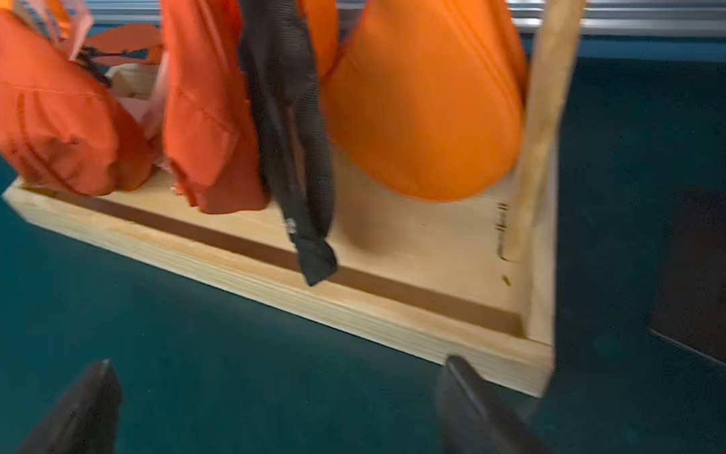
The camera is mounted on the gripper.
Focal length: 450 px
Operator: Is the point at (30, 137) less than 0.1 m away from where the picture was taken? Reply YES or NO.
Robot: NO.
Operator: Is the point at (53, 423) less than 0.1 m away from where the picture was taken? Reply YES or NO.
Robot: YES.
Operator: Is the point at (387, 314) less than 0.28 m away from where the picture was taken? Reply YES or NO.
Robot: NO.
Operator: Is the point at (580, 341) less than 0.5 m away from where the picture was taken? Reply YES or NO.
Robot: YES.
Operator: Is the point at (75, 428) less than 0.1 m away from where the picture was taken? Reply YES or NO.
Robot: YES.
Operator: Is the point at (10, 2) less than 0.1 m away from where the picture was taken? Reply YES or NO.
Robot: NO.
